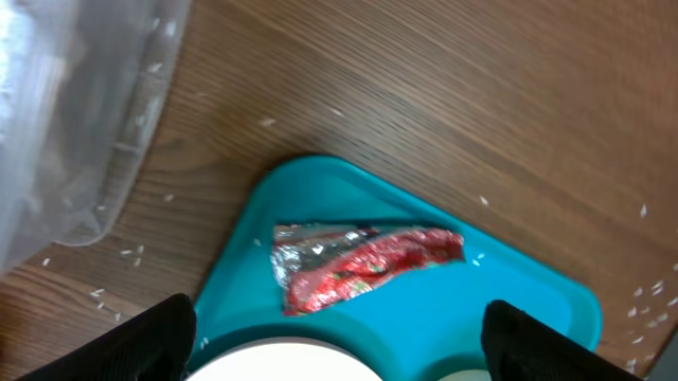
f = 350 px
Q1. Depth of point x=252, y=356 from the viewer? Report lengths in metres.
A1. 0.245 m, roughly.

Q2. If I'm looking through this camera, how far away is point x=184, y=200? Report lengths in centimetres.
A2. I'd say 23.1 cm.

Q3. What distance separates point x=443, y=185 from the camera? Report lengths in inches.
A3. About 9.9 in from the camera.

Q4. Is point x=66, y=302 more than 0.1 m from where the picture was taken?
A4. yes

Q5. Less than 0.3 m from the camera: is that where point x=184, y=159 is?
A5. yes

